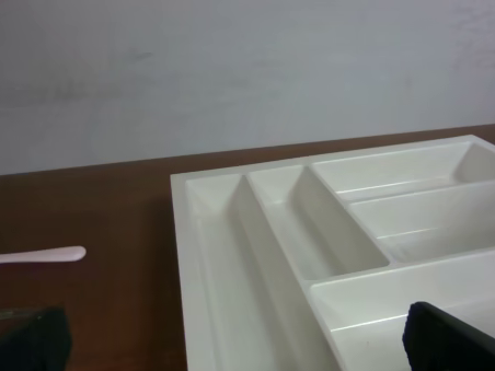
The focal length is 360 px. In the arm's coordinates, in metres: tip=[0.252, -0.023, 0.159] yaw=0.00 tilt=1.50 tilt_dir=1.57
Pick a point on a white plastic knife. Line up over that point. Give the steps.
White plastic knife: pixel (10, 259)
Going straight down, the gripper lands: below the picture
Gap right in the picture ≈ -0.259 m
Gap up in the picture ≈ 0.237 m
Picture right, in the arm's axes = (cos(yaw), sin(yaw)) = (cos(0.00), sin(0.00)) = (1.000, 0.000)
Picture up, in the arm's axes = (-sin(yaw), cos(yaw)) = (0.000, 1.000)
Move = gap right · picture right + gap up · picture up = -0.259 · (1.000, 0.000) + 0.237 · (0.000, 1.000) = (-0.259, 0.237) m
New position = tip + move = (0.252, -0.023) + (-0.259, 0.237) = (-0.007, 0.214) m
Distance to move = √((-0.259)² + 0.237²) = 0.351 m
Lined up before moving (within 0.02 m)? 0.351 ≥ 0.02, so no
